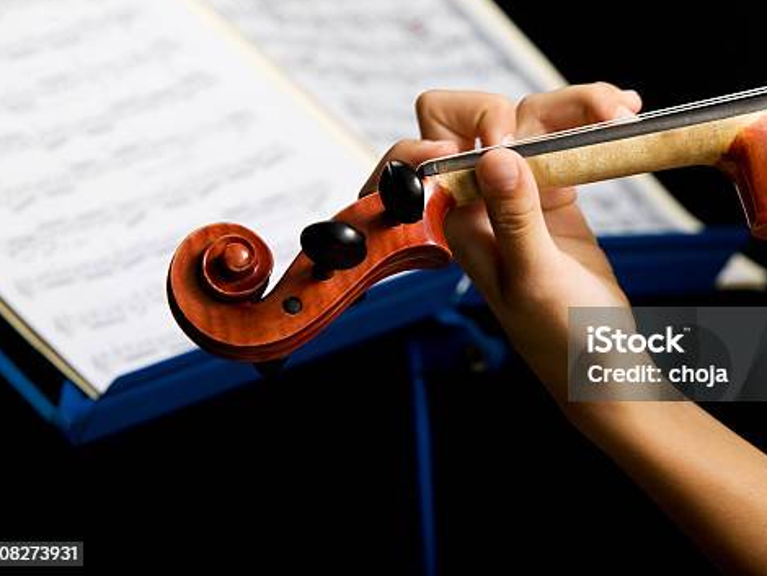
Question: i need the depth for the point at (627, 425)
Report lengths in metres. Round it.
Answer: 0.56 m

Question: depth from camera for the violin scroll @ (307, 284)
Report lengths in metres. Round it.
Answer: 0.56 m

Question: Tell me how far into the scene the violin peg @ (333, 247) sits, measured from the camera. Report lengths in metres. Round it.
Answer: 0.53 m

Question: Estimate the distance between the camera and the violin neck. Report lengths in metres. Round it.
Answer: 0.57 m

Question: What's the distance from my viewpoint to the point at (668, 446)? Report lengths in metres. Round it.
Answer: 0.55 m

Question: Need depth of the point at (79, 398) from the camera. Report lengths in metres. Round it.
Answer: 0.69 m

Question: I need the actual distance from the point at (668, 446) to the violin peg @ (333, 247), not the on-screen one. Report lengths in metres. Round it.
Answer: 0.14 m

Question: Give me the depth of the point at (44, 177). Report lengths in metres. Round it.
Answer: 0.70 m

